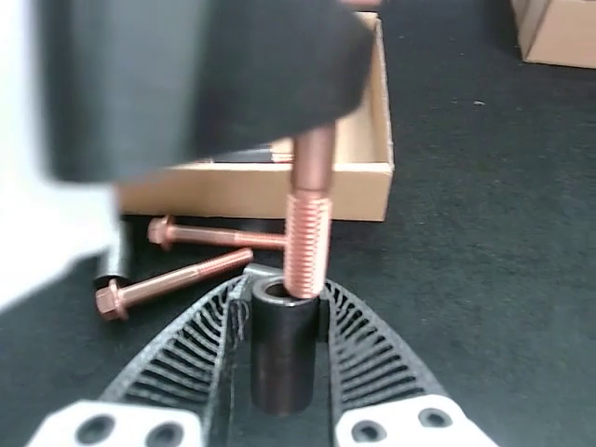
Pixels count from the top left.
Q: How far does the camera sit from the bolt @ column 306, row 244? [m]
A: 0.112m.
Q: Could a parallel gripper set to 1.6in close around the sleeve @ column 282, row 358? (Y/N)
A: Y.
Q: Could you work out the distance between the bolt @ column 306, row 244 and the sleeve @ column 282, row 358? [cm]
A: 3.5cm.
